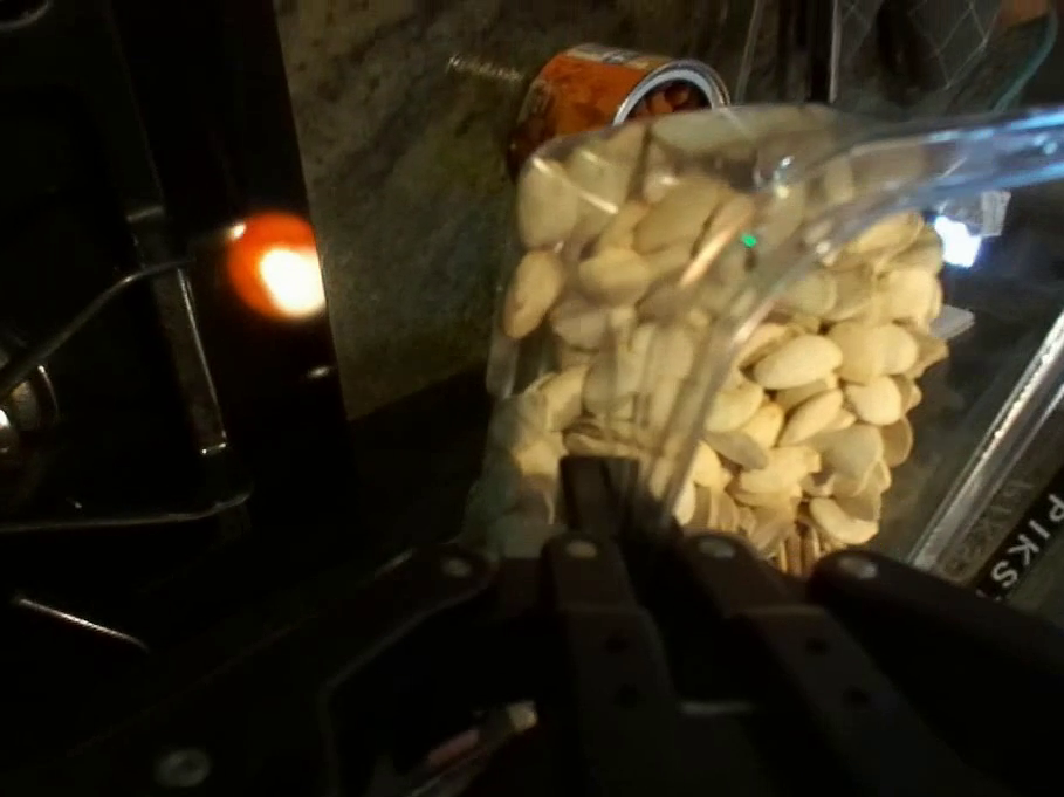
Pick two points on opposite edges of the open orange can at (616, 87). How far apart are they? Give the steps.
Real size ≈ 8.6 cm
Opposite edges: (516, 122), (695, 60)
Size in the image = √((695 − 516)² + (122 − 60)²) = 189 px
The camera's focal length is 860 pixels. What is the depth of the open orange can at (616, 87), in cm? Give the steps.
Depth = focal length × real size / size in the image = 860 × 8.6 / 189 = 39.1 cm
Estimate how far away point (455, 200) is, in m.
0.419
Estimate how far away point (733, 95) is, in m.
0.492
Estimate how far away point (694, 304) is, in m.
0.149
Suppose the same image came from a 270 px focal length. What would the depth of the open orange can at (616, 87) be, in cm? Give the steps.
Depth = focal length × real size / size in the image = 270 × 8.6 / 189 = 12.3 cm
